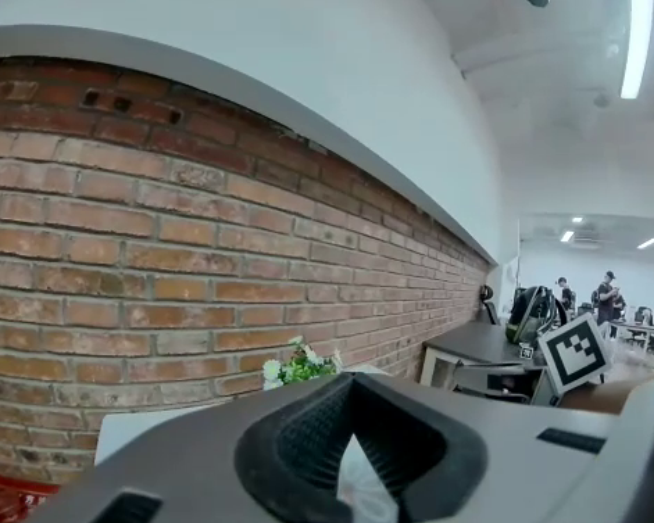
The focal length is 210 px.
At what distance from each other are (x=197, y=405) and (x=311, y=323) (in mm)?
359

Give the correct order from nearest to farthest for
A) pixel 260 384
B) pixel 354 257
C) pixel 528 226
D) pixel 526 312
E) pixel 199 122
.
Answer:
1. pixel 199 122
2. pixel 260 384
3. pixel 354 257
4. pixel 526 312
5. pixel 528 226

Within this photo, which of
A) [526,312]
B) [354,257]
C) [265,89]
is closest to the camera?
[265,89]

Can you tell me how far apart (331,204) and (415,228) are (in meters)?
0.519

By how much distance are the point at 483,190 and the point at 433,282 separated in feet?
3.126

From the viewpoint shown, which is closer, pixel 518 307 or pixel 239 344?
pixel 239 344

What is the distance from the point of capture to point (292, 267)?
21.36 inches

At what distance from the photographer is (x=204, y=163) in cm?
39.7

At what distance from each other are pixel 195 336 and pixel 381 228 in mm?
672

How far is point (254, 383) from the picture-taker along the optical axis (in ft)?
1.568

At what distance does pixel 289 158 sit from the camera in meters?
0.520

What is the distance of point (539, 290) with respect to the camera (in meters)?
0.950

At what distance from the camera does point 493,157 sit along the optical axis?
5.789 feet

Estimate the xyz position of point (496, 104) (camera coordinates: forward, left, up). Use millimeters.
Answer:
(1525, -1741, 1712)

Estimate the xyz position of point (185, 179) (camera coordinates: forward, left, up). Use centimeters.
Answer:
(37.7, 29.0, 16.8)

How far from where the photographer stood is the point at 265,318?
1.640ft

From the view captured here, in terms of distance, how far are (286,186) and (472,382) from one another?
1.805ft

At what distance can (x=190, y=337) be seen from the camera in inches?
15.43

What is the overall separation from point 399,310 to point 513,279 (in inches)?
109.95

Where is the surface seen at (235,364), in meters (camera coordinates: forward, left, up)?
(0.450, 0.222, -0.241)

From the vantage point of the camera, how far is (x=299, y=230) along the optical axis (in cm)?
55.3

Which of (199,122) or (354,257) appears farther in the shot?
(354,257)

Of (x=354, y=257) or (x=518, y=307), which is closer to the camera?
(x=354, y=257)
